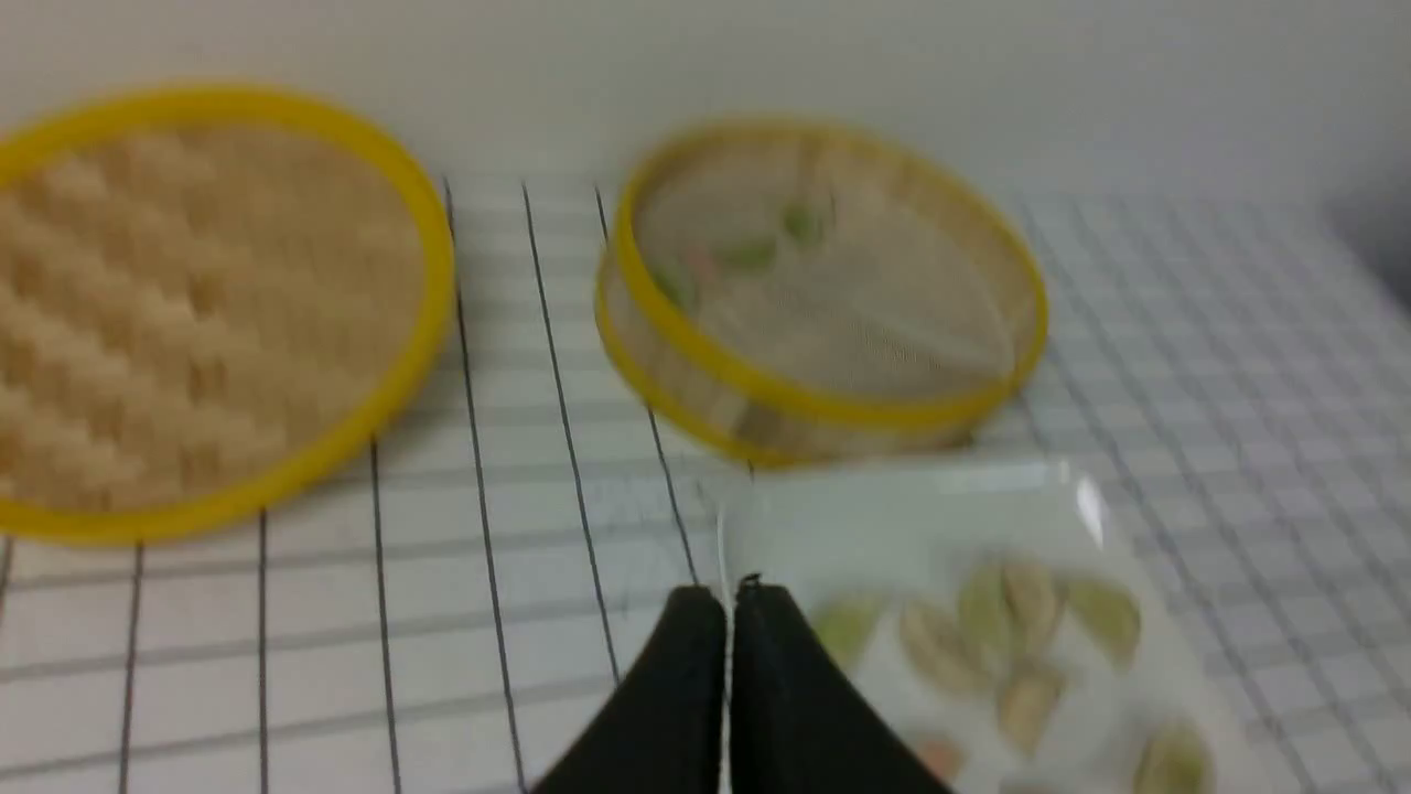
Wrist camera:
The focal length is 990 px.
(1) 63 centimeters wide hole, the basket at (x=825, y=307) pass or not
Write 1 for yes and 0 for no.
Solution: 1
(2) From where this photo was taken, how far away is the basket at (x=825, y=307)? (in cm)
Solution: Roughly 59.8 centimeters from the viewpoint.
